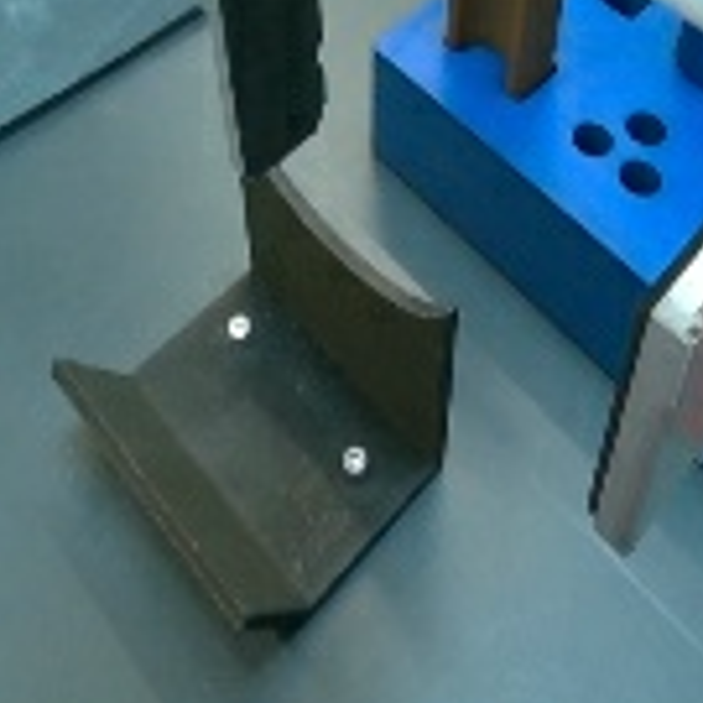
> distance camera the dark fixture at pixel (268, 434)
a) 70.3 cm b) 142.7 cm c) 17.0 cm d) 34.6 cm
d
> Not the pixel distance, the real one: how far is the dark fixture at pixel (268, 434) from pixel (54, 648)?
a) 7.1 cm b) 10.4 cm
b
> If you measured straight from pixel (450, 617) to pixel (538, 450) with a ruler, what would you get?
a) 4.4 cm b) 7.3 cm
b
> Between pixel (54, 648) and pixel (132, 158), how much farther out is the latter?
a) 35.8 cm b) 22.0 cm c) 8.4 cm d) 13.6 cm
d
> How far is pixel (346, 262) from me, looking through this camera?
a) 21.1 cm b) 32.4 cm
b
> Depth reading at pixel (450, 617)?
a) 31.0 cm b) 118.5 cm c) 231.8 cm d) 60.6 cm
a
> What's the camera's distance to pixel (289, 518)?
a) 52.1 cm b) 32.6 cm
b
